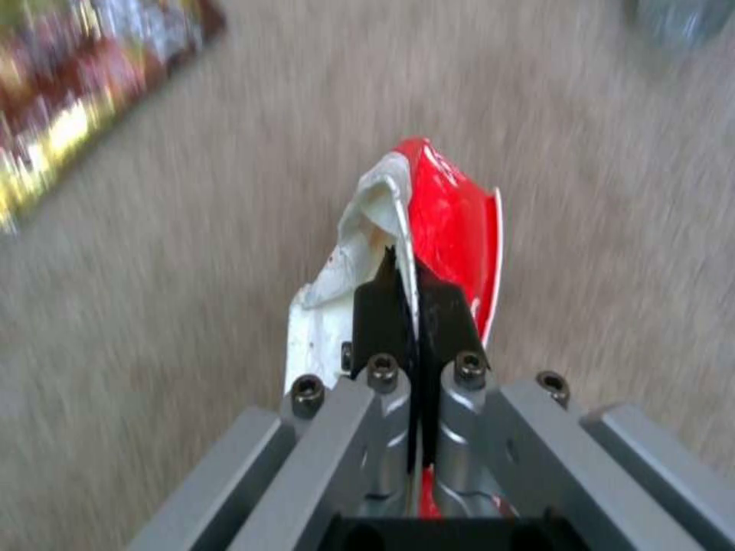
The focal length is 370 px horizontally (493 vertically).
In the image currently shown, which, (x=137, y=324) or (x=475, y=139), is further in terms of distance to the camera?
(x=475, y=139)

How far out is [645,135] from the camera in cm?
21.5

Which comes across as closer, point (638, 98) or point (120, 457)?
point (120, 457)

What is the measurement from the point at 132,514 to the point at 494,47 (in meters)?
0.241

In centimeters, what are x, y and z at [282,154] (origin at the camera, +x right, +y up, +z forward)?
(-4.1, 4.3, 17.5)

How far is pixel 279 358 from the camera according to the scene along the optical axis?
152 mm

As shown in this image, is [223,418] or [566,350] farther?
[566,350]

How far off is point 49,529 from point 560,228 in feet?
0.761

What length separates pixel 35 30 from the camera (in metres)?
0.158

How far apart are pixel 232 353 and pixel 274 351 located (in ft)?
0.054

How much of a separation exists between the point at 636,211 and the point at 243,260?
20.4 cm

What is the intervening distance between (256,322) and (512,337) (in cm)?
11.4

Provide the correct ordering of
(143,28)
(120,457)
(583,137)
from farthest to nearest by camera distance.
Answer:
(583,137) > (143,28) > (120,457)

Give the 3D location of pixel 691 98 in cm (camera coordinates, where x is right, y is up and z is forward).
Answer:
(19.9, 8.3, 22.9)

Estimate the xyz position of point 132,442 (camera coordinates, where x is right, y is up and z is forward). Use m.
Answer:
(-0.088, -0.046, 0.136)

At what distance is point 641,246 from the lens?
19.5 cm

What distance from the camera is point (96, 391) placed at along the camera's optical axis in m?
0.139

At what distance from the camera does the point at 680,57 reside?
23.6 cm

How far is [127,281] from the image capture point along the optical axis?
150 mm

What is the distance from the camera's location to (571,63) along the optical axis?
0.220m

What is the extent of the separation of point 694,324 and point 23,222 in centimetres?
31.0

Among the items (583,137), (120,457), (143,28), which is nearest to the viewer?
(120,457)

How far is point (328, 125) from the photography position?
7.22 inches
